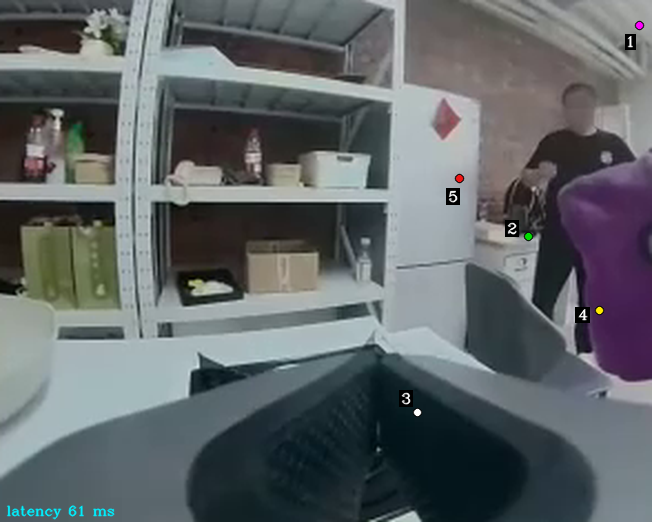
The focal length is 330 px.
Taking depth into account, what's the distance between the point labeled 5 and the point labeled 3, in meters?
Close to 1.620 meters.
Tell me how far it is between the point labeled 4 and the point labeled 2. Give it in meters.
The distance is about 2.166 meters.
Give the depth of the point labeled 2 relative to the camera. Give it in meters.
Its depth is about 1.989 meters.
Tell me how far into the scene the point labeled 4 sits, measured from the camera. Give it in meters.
0.173 meters or so.
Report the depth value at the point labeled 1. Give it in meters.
Its depth is about 2.075 meters.
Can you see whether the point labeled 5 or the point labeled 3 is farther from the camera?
My answer is the point labeled 5.
